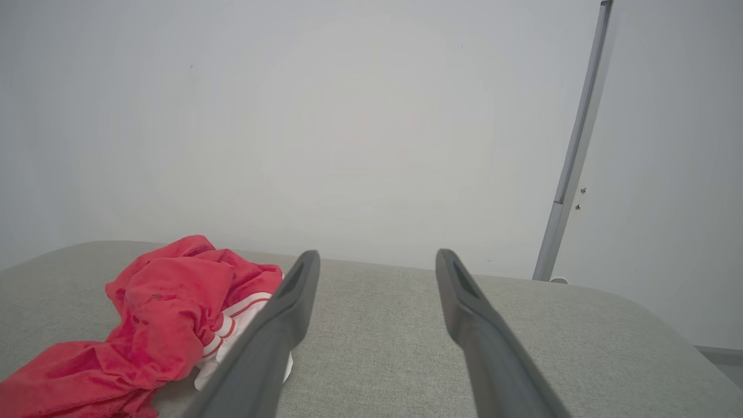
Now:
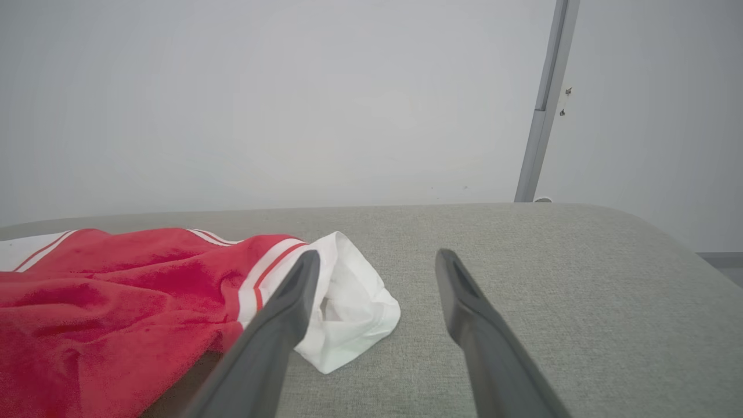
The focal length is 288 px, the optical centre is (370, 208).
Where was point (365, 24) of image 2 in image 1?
[420, 124]
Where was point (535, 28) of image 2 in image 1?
[555, 140]
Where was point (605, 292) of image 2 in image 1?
[603, 363]
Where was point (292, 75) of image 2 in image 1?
[357, 154]
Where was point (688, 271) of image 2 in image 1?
[676, 356]
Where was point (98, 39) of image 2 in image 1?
[216, 109]
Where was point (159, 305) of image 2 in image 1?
hidden
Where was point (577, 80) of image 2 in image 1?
[594, 182]
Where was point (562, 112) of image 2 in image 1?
[577, 207]
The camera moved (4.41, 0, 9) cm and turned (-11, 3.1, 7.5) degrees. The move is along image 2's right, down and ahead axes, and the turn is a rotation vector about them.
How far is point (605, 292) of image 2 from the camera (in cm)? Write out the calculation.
Same point in image 1: (603, 363)
Lens distortion: too large to triangulate
Depth by eye ≈ 23.7 cm
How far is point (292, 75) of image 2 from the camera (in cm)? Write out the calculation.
Same point in image 1: (357, 154)
Lens distortion: small
Corrected for the turn = (357, 154) rotated by (11, -3.1, -7.5) degrees = (329, 97)
Shift in x = 329 - 292 = 37 px
Pixels from centre = 329 - 370 = -41 px
Depth = (focal length × move right - pixels from centre × move ahead) / shift = (288 × 4.41 - (-41) × 9) / 37 = (1270.08 - (-369)) / 37 = 1639.08 / 37 = 44.3 cm
